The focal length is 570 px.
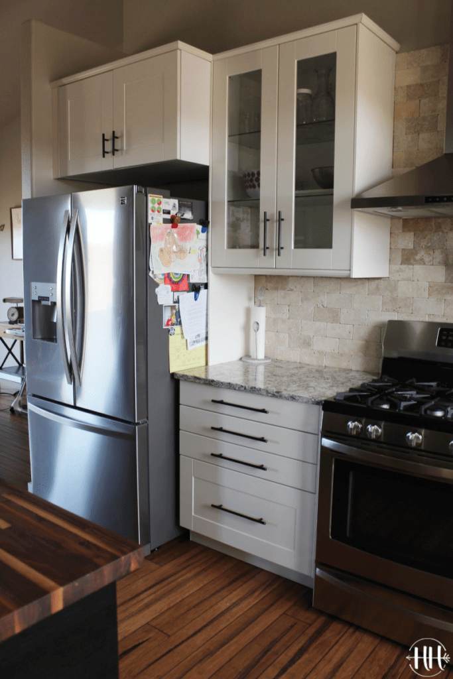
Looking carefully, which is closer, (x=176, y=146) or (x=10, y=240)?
(x=176, y=146)

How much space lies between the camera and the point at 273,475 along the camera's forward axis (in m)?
2.46

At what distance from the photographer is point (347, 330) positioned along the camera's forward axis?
2891 millimetres

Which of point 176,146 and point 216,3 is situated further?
point 216,3

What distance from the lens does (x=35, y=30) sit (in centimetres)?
317

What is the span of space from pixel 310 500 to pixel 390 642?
58 centimetres

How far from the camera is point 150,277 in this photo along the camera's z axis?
2.62 metres

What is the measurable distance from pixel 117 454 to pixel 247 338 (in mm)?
980

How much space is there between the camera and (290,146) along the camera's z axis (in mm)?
2553

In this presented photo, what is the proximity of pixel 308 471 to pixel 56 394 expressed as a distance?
144 centimetres

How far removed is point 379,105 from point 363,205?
0.58m

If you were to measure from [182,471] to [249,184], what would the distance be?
1435 millimetres

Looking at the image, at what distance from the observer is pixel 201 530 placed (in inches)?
109

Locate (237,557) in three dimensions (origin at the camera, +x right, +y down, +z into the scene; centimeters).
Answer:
(5, 105, 274)

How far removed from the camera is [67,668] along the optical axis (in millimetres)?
1109

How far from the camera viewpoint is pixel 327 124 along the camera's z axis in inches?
96.7

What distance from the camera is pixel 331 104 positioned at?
95.8 inches

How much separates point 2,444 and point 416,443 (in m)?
3.50

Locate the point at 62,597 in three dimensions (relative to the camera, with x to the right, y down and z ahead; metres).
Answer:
(-0.29, 0.45, 0.99)

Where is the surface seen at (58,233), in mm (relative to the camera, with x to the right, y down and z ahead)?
(-857, -541, 2896)

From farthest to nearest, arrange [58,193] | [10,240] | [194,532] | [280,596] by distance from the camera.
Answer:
[10,240], [58,193], [194,532], [280,596]

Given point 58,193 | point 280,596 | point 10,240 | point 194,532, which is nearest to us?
point 280,596

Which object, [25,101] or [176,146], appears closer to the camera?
[176,146]
